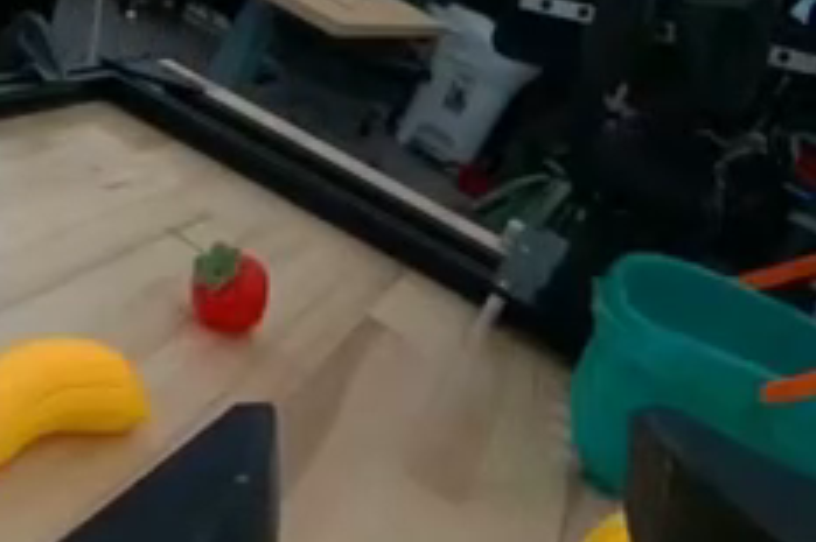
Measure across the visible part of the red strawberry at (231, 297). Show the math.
Physical span ≈ 4.2 cm
Edge pixels: (231, 246), (231, 333)
Span in the image = 333 − 246 = 87 px
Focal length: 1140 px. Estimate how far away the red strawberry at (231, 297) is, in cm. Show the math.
Distance = focal length × physical span / span in the image = 1140 × 4.2 / 87 = 55.0 cm
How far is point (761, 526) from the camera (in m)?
0.079
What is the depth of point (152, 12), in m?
4.170
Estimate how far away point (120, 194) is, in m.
0.658
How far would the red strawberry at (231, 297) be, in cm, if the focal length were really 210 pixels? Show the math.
Distance = focal length × physical span / span in the image = 210 × 4.2 / 87 = 10.1 cm
